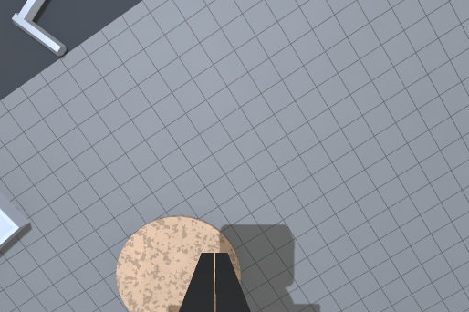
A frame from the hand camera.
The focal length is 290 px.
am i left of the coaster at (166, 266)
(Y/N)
N
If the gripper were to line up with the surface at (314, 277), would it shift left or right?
right
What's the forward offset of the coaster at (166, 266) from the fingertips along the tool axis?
approximately 6.8 centimeters
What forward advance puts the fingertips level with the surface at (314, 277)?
approximately 7.2 centimeters
